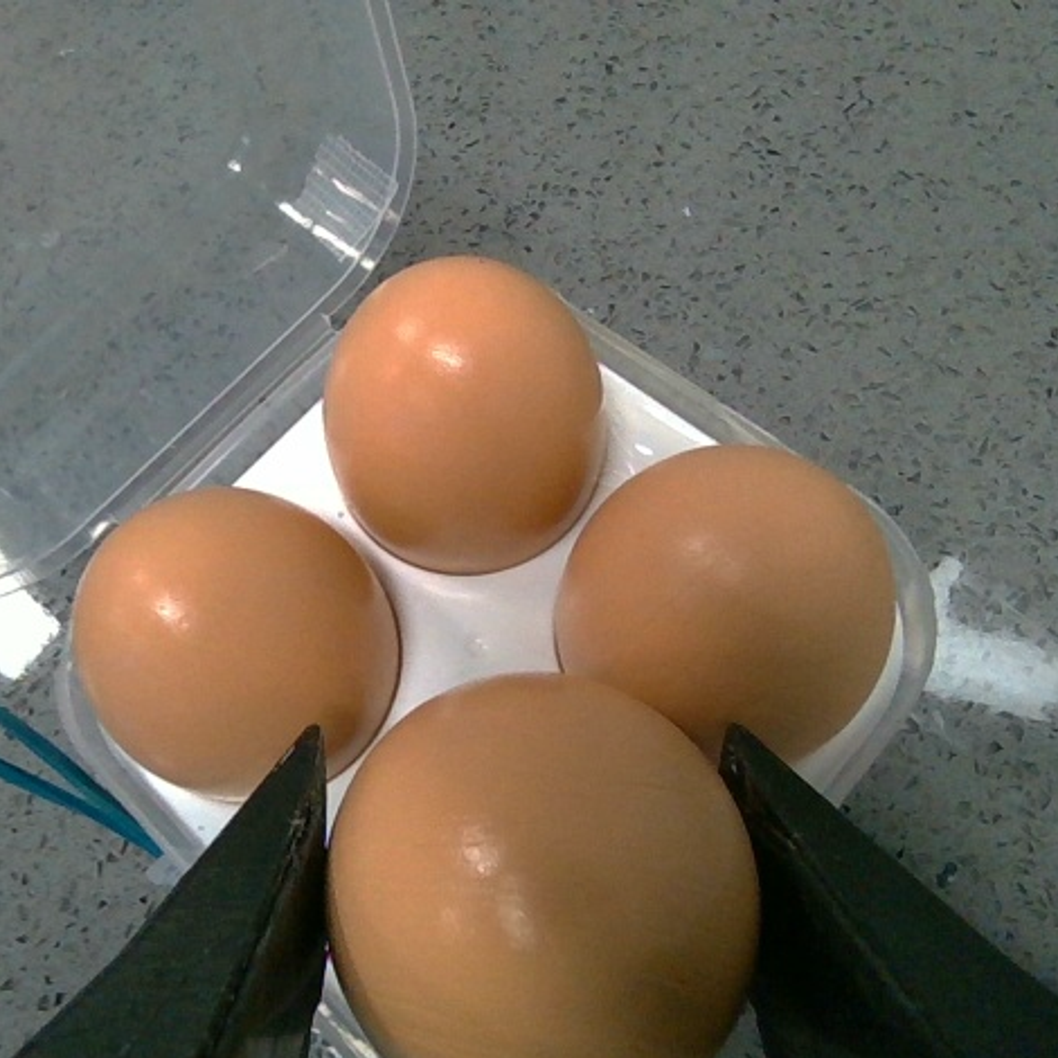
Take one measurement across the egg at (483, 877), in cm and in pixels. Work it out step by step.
True span ≈ 3.7 cm
Endpoints: (329, 877), (755, 877)
Span in pixels = 755 − 329 = 426 px
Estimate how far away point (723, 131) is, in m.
0.194
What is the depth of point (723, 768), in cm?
9.7
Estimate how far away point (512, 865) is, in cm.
7.0
